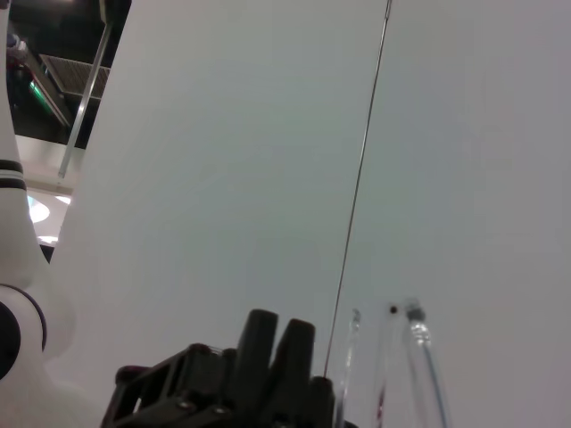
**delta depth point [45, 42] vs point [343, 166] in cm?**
Around 365.9 cm

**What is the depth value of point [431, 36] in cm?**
Around 92.9 cm

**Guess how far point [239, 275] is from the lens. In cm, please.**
Around 81.2 cm

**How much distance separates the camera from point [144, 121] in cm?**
Around 85.5 cm

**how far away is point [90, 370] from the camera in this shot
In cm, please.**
Around 75.6 cm

